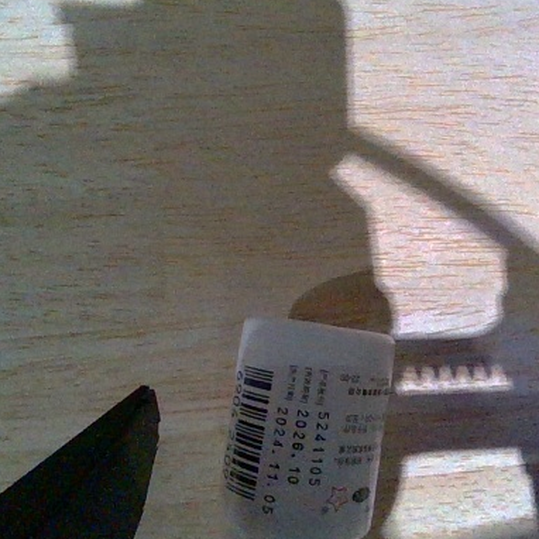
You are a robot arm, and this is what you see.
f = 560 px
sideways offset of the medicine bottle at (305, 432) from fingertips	1.3 centimetres left
